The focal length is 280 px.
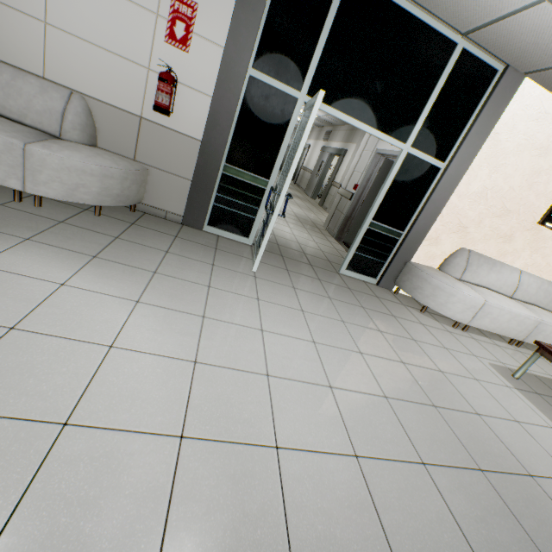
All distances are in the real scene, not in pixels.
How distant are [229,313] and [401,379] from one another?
5.40 feet

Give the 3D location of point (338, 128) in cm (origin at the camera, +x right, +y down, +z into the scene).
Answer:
(281, -664, 1239)

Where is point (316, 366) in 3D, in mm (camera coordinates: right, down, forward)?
(326, 724, 2197)

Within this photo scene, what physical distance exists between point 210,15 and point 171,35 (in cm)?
48

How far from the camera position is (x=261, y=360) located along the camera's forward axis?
79.6 inches

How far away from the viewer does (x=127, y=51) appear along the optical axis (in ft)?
9.78

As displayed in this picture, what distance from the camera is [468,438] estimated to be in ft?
6.95

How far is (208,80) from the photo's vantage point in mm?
3186

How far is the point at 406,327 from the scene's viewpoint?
3598 mm

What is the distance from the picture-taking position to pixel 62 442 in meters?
1.14

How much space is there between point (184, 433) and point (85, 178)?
2696 millimetres

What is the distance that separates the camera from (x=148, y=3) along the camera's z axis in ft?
9.30

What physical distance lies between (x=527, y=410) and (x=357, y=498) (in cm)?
264

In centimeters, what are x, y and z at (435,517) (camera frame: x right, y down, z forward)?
(84, 128, 146)

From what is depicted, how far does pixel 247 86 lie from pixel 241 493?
3829 millimetres

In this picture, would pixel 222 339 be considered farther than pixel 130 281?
No

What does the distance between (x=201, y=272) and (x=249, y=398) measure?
5.04 feet

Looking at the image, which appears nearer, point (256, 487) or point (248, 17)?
point (256, 487)

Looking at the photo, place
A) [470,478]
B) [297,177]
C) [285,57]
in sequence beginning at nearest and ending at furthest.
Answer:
[470,478], [285,57], [297,177]

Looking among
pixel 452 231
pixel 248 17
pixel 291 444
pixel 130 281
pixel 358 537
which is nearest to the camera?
pixel 358 537

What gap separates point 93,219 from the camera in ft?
9.84

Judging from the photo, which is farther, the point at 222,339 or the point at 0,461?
the point at 222,339

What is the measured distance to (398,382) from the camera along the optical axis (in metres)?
2.43
